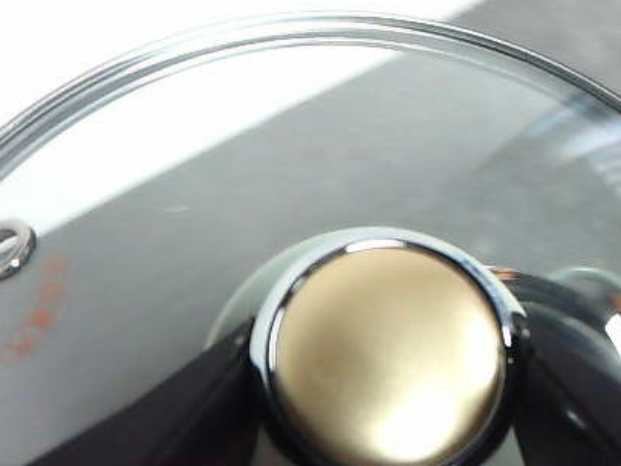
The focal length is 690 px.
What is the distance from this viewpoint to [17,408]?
0.58m

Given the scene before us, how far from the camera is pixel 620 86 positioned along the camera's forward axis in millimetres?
765

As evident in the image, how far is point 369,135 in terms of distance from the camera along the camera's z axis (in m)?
0.74

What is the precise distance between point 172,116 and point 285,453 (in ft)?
2.08

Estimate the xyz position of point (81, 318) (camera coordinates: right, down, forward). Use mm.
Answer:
(-194, 73, 627)

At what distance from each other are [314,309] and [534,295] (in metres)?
0.36

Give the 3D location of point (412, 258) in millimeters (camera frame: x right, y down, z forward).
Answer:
(16, 4, 111)

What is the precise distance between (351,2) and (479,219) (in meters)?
0.29

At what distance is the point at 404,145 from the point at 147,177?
267 millimetres

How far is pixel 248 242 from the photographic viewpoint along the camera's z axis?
2.181 ft

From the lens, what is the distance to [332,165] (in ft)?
2.36

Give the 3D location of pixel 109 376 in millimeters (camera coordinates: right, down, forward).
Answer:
(-160, 115, 588)

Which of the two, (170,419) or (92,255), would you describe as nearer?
(170,419)

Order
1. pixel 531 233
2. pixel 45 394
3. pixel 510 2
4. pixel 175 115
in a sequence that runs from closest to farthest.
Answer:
pixel 45 394
pixel 531 233
pixel 175 115
pixel 510 2

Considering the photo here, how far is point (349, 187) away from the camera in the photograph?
2.286 feet

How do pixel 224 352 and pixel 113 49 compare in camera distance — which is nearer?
pixel 224 352

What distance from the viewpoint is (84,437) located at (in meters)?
0.09

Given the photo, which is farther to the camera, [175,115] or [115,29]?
[175,115]

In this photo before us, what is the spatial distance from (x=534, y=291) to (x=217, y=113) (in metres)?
0.42

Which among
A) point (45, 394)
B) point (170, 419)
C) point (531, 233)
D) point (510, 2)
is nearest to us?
point (170, 419)

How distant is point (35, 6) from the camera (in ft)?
1.80

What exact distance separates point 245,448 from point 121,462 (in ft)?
0.11

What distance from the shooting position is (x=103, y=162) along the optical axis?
688mm
